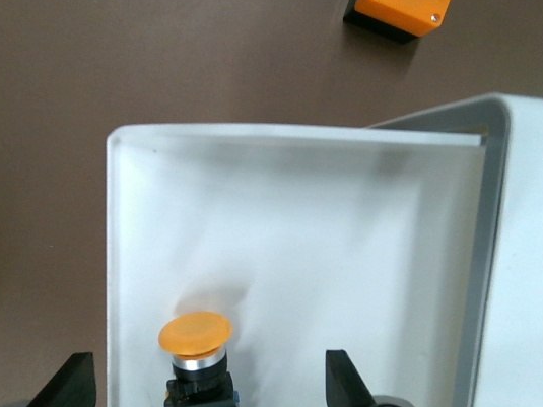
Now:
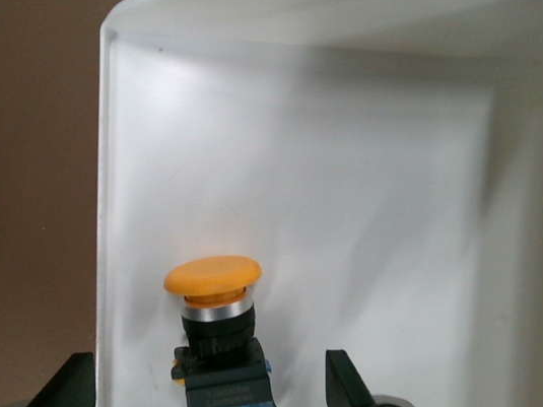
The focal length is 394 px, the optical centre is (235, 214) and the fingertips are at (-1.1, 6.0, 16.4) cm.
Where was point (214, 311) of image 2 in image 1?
[196, 362]
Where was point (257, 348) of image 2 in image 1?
[228, 383]
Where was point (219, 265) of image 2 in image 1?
[200, 326]
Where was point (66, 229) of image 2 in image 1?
[71, 247]
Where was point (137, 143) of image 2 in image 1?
[137, 227]
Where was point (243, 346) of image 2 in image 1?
[217, 386]
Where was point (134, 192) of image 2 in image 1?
[135, 263]
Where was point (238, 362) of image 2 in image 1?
[214, 397]
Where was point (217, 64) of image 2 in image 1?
[200, 162]
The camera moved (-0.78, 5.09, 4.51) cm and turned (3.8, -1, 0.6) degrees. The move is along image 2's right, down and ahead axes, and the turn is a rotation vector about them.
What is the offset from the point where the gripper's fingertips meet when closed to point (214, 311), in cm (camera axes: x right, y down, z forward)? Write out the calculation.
Match in image 1: (196, 362)
Lens distortion: small
With the camera's turn undone = (196, 362) rotated by (-3.8, 1, -0.6) degrees = (204, 393)
Disparity in y = 393 − 311 = 82 px
Pixels from centre = 393 − 214 = 179 px
Depth = (focal length × move down − pixels from centre × move ahead) / disparity = (394 × 5.09 − 179 × 4.51) / 82 = (2005.46 − 807.29) / 82 = 1198.17 / 82 = 14.6 cm
Right of the camera = (x − centre x) × depth / focal length = (214 − 235) × 14.6 / 394 = -0.8 cm
Down from the camera = (y − centre y) × depth / focal length = (311 − 214) × 14.6 / 394 = 3.6 cm
Offset = (right, down, depth) − fingertips = (-0.8, 3.6, 14.6) − (-1.1, 6.0, 16.4) = (0.3, -2.4, -1.8) cm
If I closed now, would that point be between the fingertips? no
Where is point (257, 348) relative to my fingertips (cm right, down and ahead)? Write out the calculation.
Match in image 1: (228, 383)
Lens distortion: small
With the camera's turn undone = (228, 383) rotated by (-3.8, 1, -0.6) degrees = (237, 415)
Disparity in y = 415 − 348 = 67 px
Pixels from centre = 415 − 214 = 201 px
Depth = (focal length × move down − pixels from centre × move ahead) / disparity = (394 × 5.09 − 201 × 4.51) / 67 = (2005.46 − 906.51) / 67 = 1098.95 / 67 = 16.4 cm
Right of the camera = (x − centre x) × depth / focal length = (257 − 235) × 16.4 / 394 = 0.9 cm
Down from the camera = (y − centre y) × depth / focal length = (348 − 214) × 16.4 / 394 = 5.6 cm
Offset = (right, down, depth) − fingertips = (0.9, 5.6, 16.4) − (-1.1, 6.0, 16.4) = (2.0, -0.4, 0.0) cm
If I closed now, would that point be between the fingertips? yes
